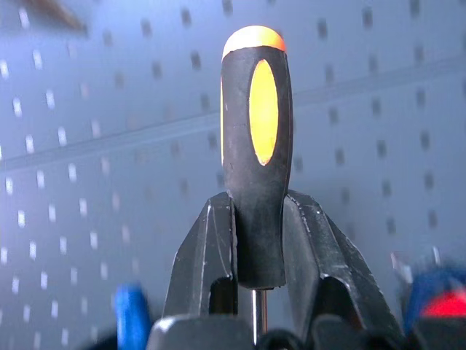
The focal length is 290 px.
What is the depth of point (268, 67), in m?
0.089
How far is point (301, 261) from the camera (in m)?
0.071
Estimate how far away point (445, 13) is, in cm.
17.3
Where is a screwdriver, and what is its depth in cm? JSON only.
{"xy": [256, 105], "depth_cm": 8.9}
